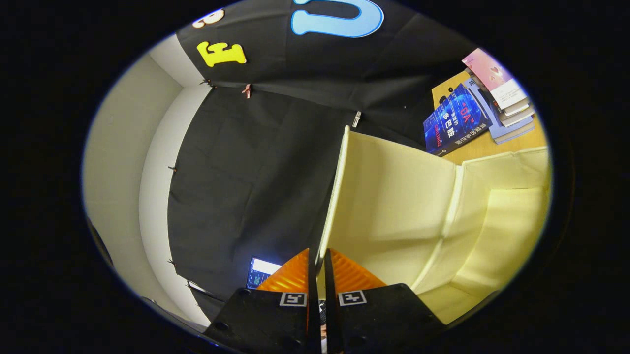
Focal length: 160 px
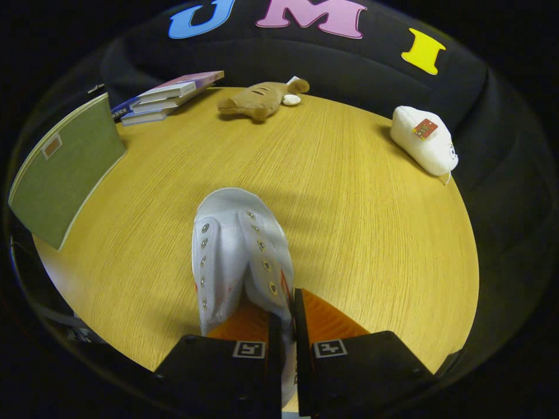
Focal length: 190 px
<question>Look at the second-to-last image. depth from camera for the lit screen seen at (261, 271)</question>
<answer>67.7 centimeters</answer>
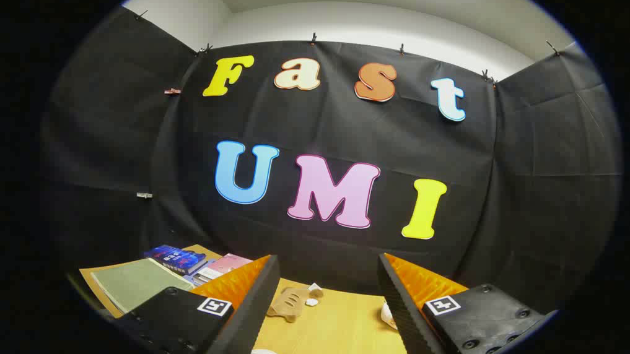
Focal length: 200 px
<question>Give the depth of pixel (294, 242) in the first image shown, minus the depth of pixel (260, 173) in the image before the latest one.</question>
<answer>58.4 centimeters</answer>
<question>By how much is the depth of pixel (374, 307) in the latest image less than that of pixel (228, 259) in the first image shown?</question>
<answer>21.4 centimeters</answer>
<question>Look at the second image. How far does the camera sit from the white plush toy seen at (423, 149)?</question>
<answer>29.3 centimeters</answer>
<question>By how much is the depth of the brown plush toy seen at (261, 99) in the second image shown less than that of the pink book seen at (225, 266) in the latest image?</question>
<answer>32.0 centimeters</answer>
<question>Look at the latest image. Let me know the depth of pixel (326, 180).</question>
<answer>88.6 centimeters</answer>
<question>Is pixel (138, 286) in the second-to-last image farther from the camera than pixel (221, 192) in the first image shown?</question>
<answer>No</answer>
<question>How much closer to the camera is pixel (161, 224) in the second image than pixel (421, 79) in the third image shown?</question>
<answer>66.6 centimeters</answer>
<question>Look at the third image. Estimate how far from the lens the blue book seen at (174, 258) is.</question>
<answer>64.4 centimeters</answer>
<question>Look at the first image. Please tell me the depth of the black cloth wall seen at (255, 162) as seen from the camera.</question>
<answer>88.1 centimeters</answer>
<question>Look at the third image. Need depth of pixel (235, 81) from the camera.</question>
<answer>104.3 centimeters</answer>
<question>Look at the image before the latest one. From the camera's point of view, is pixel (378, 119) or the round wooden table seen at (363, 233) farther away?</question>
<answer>Pixel (378, 119)</answer>
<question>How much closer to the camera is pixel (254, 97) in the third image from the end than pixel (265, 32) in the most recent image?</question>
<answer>18.5 centimeters</answer>
